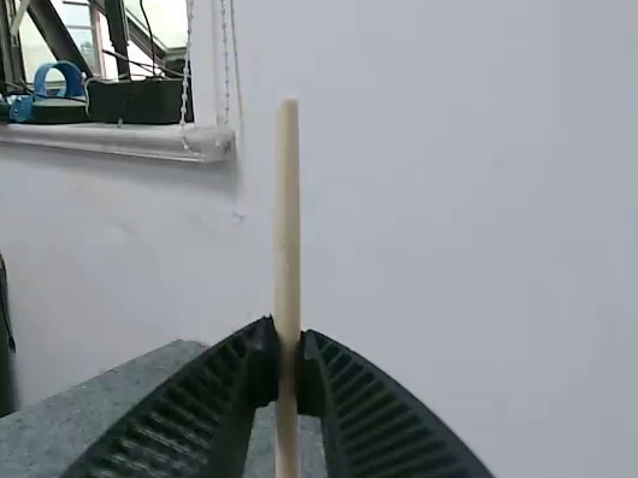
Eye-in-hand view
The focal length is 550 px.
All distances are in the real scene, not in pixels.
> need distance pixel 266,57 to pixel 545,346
Estimated: 339 mm.
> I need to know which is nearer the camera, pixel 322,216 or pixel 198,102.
That's pixel 322,216.
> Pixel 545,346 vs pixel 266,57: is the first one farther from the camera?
no
